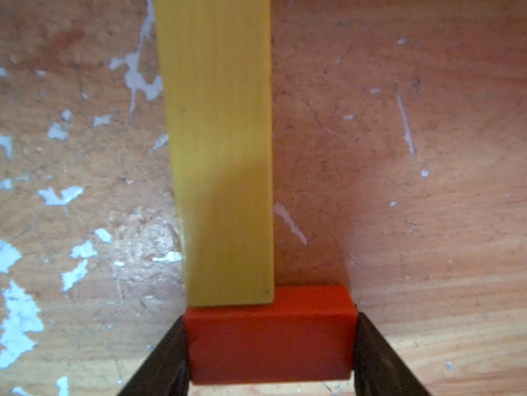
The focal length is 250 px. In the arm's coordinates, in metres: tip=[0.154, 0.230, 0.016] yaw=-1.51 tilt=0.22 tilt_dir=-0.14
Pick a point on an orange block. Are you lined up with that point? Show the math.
Orange block: pixel (285, 341)
Spot straight below the gripper: (274, 329)
Gap right in the picture ≈ 0.003 m
Gap up in the picture ≈ 0.004 m
Picture right, in the arm's axes = (cos(yaw), sin(yaw)) = (cos(-1.51), sin(-1.51)) = (0.061, -0.998)
Picture up, in the arm's axes = (-sin(yaw), cos(yaw)) = (0.998, 0.061)
Move = gap right · picture right + gap up · picture up = 0.003 · (0.061, -0.998) + 0.004 · (0.998, 0.061) = (0.004, -0.003) m
New position = tip + move = (0.154, 0.230) + (0.004, -0.003) = (0.158, 0.227) m
Distance to move = √(0.004² + (-0.003)²) = 0.005 m
Lined up (within 0.02 m)? 0.005 < 0.02, so yes
